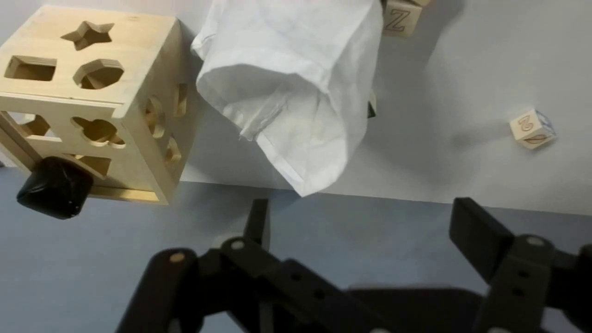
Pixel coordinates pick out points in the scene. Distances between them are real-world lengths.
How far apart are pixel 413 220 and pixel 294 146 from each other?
13.55 inches

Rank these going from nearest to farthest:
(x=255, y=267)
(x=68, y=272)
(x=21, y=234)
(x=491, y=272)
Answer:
(x=255, y=267), (x=491, y=272), (x=68, y=272), (x=21, y=234)

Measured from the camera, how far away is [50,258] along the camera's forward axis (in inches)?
19.87

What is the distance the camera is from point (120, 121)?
0.873 feet

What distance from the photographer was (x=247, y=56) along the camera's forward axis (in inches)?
7.90

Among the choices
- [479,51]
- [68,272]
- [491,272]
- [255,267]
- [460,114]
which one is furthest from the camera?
[68,272]

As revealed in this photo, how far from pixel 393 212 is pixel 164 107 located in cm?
38.0

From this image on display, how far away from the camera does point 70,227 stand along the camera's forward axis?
53.5 centimetres

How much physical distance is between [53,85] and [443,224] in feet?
1.720

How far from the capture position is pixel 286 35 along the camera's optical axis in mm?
203

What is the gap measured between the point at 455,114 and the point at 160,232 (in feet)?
1.495

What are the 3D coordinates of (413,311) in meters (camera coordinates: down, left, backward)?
(0.037, -0.029, -0.087)

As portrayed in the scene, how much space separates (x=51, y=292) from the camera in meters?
0.475

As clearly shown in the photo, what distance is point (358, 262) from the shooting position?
50.1cm

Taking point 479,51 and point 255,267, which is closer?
point 255,267

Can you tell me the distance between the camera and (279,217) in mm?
547

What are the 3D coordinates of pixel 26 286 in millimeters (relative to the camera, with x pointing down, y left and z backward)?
(166, 384, -480)

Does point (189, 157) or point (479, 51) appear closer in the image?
point (479, 51)

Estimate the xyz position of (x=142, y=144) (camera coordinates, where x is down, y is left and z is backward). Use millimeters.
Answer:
(-21, 139, -304)

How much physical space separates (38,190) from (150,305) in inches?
11.84

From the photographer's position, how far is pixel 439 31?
32.8 centimetres

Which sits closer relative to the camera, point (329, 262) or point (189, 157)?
point (329, 262)

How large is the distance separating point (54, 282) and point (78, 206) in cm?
23.5
